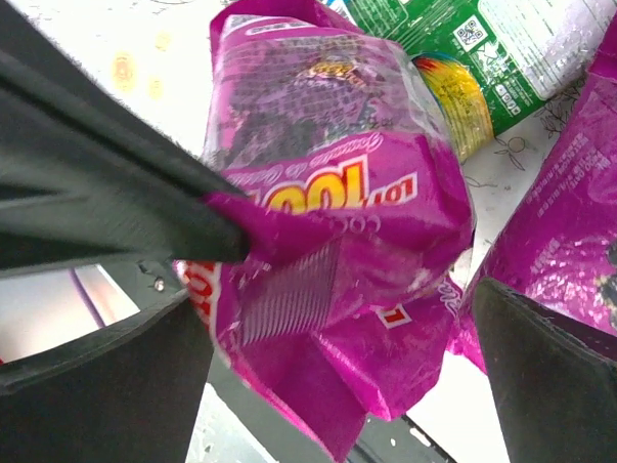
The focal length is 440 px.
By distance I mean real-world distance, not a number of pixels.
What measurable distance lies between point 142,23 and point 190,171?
0.322 meters

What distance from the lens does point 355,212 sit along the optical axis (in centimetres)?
10.3

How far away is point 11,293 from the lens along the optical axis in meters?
0.567

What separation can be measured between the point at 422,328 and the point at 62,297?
1.502ft

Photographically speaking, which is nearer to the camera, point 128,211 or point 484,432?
point 128,211

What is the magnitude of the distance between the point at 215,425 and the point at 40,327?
0.918 ft

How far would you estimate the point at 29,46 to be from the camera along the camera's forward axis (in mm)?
86

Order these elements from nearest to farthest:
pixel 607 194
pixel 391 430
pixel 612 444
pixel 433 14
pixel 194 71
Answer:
pixel 612 444, pixel 607 194, pixel 433 14, pixel 391 430, pixel 194 71

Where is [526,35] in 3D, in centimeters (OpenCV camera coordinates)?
(9.8, -8.8, 18.9)

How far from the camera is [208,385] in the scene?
1.270ft

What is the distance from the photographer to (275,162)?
123mm

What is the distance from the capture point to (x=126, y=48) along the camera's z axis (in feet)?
1.239

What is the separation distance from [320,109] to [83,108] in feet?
0.206

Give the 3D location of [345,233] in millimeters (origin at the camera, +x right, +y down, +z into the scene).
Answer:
(9, 0, 100)

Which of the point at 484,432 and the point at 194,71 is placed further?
the point at 194,71

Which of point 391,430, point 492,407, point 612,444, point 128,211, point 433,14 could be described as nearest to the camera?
point 612,444

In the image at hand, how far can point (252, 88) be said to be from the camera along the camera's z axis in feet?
0.467

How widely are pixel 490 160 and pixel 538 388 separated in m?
0.162

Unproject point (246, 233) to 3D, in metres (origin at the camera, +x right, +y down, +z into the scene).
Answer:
(-0.014, 0.000, 0.104)

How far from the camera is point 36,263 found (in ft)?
0.366

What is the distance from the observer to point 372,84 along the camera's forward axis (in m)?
0.132

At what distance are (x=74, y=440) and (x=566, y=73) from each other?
8.57 inches

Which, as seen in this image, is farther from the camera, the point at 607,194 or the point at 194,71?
the point at 194,71
